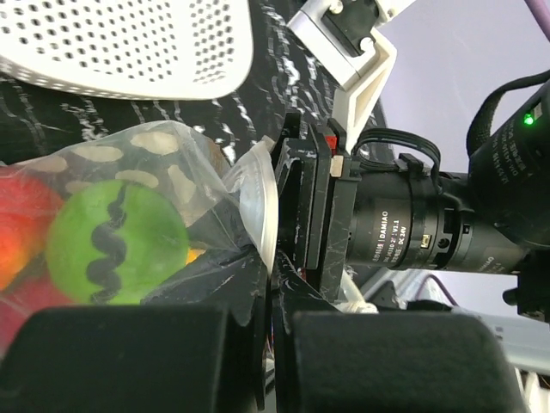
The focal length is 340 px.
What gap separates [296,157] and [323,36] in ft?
0.19

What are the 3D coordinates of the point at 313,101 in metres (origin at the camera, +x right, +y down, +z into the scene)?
(0.060, -0.174, 0.541)

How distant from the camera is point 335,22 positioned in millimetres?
141

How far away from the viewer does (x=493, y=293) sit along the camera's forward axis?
2.437 feet

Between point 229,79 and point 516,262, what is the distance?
0.27 m

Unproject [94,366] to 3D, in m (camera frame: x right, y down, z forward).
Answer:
(-0.017, 0.015, 0.031)

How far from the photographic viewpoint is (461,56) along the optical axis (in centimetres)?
62.2

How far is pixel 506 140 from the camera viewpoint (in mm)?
136

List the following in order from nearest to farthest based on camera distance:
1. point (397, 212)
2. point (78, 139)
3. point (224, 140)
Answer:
point (397, 212) < point (78, 139) < point (224, 140)

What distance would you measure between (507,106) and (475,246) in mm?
569

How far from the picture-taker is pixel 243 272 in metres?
0.11

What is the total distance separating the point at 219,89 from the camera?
11.99 inches

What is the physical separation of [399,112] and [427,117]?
61mm

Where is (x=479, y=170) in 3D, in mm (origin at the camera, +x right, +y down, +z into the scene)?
(96, -18, 157)

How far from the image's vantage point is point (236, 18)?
33.5 centimetres

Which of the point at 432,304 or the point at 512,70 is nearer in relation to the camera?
the point at 432,304

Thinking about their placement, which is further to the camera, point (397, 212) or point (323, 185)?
point (397, 212)

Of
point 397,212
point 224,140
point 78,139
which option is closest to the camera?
point 397,212

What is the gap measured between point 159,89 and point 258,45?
0.833 ft

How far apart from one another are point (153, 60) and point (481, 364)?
1.284ft

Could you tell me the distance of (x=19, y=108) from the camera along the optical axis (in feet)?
0.89

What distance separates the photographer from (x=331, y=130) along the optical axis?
0.15 metres
